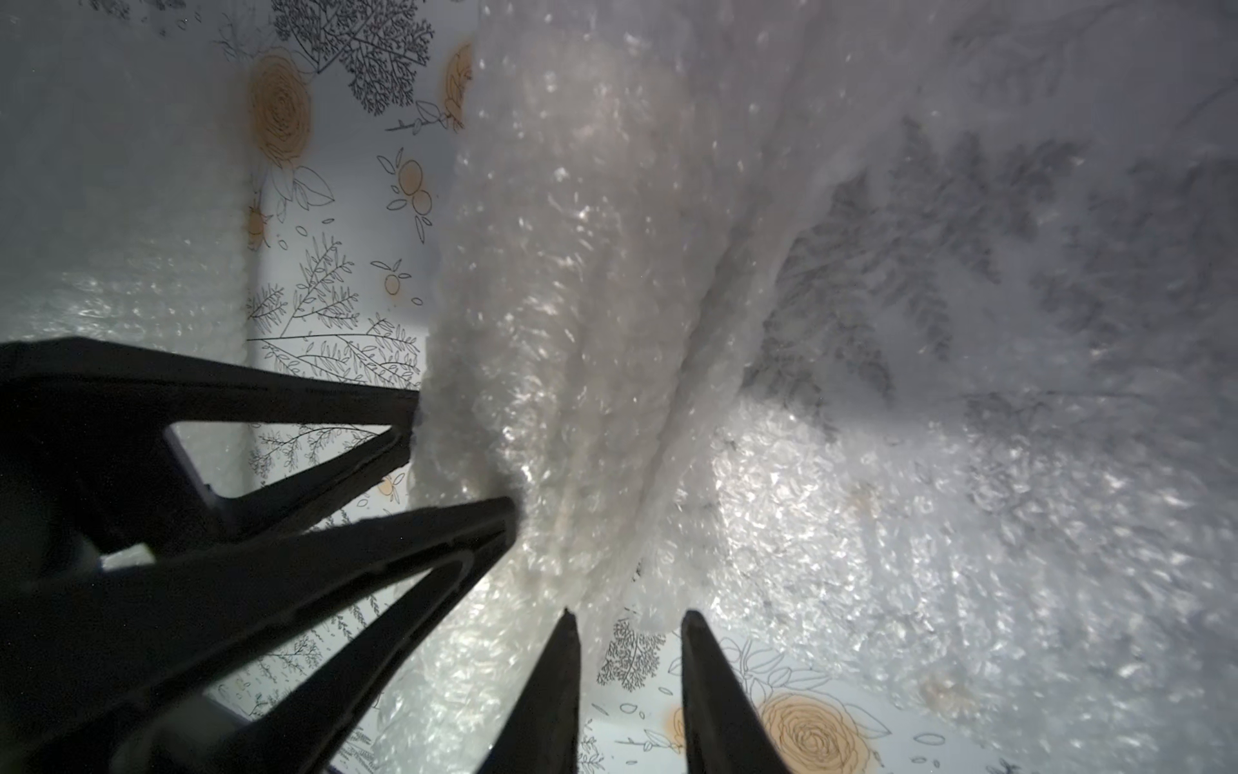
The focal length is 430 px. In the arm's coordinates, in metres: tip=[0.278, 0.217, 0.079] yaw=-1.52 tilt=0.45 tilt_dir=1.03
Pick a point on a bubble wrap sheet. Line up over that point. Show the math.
Bubble wrap sheet: pixel (952, 504)
Where the gripper would land: (697, 501)
Error right in the image ≈ 0.075 m
Error up in the image ≈ 0.013 m
Image right, in the arm's axes = (cos(yaw), sin(yaw)) = (cos(-1.52), sin(-1.52)) = (0.051, -0.999)
Image up, in the arm's axes = (-sin(yaw), cos(yaw)) = (0.999, 0.051)
Move = error right × image right + error up × image up = 0.075 × (0.051, -0.999) + 0.013 × (0.999, 0.051) = (0.017, -0.074) m
Target = tip + move = (0.278, 0.217) + (0.017, -0.074) = (0.295, 0.143) m
Length of the move = √(0.017² + (-0.074)²) = 0.076 m
Lined up before the move (within 0.02 m)? 0.076 ≥ 0.02, so no
